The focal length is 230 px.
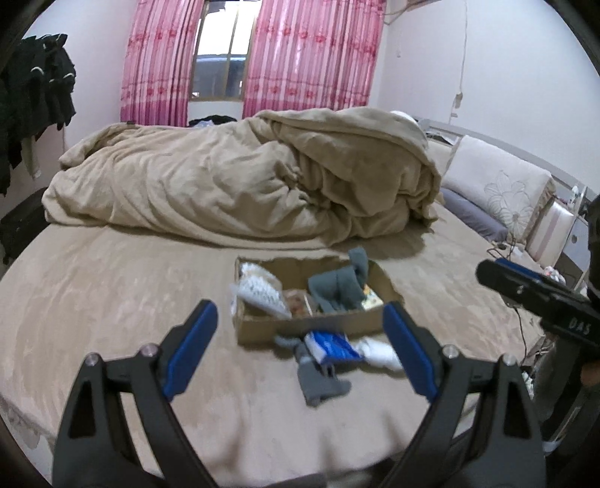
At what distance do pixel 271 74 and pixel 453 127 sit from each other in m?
1.999

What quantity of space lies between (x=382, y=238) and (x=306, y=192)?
278 millimetres

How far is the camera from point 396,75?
2.036m

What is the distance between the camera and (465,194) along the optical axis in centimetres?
107.3

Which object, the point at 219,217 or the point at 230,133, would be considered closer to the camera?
the point at 219,217

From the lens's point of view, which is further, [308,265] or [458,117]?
[458,117]

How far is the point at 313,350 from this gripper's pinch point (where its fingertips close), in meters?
0.170

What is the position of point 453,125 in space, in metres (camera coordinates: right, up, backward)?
(1.325, 0.999, -1.439)

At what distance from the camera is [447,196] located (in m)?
1.133

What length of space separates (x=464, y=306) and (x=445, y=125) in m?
1.821

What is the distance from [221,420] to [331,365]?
0.155m

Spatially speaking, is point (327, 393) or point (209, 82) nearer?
point (327, 393)

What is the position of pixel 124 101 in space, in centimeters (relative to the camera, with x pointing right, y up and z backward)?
(-208.7, 169.1, -177.4)

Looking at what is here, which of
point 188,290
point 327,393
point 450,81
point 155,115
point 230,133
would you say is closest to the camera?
point 327,393

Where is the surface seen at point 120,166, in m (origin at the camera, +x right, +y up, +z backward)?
(-0.457, 0.195, -0.440)

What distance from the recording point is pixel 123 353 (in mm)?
224

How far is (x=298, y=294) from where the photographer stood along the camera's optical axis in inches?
12.87

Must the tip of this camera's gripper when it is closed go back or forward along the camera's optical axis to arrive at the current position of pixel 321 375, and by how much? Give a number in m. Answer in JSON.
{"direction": "forward", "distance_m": 0.122}

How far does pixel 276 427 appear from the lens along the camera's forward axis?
0.207 meters

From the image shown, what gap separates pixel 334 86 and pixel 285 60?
68.1cm

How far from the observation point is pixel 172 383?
6.1 centimetres

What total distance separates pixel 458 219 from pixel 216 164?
1149mm

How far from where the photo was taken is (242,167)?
0.461 meters

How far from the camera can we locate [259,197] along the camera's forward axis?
46.0 centimetres

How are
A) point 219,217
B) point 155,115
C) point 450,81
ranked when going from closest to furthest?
point 219,217 → point 450,81 → point 155,115

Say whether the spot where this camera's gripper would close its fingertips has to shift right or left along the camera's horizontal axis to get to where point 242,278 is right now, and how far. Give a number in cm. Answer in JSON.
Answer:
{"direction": "left", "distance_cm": 7.0}

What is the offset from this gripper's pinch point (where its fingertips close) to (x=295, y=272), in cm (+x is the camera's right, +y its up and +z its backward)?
(-0.4, -1.7, -26.3)
